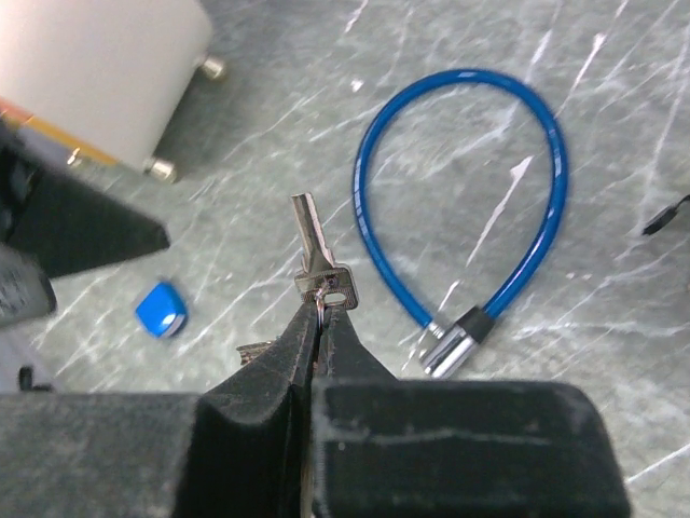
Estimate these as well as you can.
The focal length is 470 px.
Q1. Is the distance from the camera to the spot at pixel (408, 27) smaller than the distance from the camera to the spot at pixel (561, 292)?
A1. no

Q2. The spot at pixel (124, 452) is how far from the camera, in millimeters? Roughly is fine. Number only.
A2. 31

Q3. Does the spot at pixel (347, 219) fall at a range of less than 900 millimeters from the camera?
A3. yes

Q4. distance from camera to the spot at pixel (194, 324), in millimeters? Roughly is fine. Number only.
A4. 462

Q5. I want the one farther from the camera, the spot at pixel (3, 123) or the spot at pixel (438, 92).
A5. spot at pixel (438, 92)

